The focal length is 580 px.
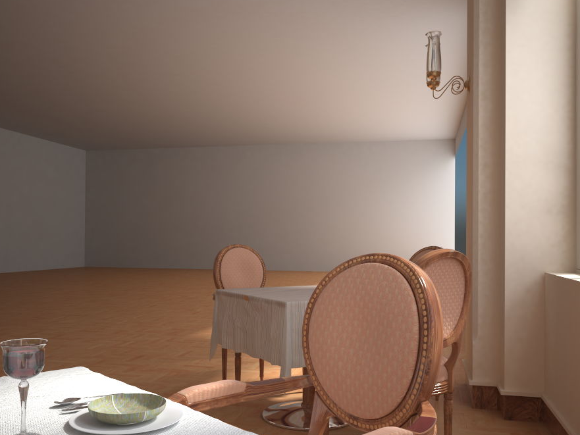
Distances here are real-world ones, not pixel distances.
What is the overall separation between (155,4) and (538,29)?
5.68 metres

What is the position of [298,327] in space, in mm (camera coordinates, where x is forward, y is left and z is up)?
(2679, -39, -507)

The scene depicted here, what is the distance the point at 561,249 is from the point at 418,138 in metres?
14.7

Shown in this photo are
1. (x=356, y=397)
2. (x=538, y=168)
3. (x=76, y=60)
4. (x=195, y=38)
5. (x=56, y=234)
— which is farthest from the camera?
(x=56, y=234)

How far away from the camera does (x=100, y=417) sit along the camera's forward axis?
2.76 ft

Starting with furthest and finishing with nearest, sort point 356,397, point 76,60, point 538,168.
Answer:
point 76,60
point 538,168
point 356,397

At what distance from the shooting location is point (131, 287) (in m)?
11.4

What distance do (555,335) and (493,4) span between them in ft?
6.19

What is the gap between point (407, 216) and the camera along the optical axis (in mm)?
17619

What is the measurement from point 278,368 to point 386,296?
10.5 ft

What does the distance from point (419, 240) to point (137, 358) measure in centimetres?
1384

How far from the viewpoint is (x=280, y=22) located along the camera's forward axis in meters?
8.23

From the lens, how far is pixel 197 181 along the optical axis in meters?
19.2

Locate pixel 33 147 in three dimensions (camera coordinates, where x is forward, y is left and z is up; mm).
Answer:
(17430, 7664, 2100)

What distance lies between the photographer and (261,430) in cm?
292

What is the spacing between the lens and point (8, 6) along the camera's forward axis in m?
7.70

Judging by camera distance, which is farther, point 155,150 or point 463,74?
point 155,150

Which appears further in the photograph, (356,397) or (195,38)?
(195,38)

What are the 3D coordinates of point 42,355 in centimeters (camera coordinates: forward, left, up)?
(80, 34, -19)

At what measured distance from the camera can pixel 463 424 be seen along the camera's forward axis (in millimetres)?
3045

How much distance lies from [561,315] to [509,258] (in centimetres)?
50

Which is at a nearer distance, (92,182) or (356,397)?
(356,397)

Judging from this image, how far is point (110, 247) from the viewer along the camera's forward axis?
19786mm
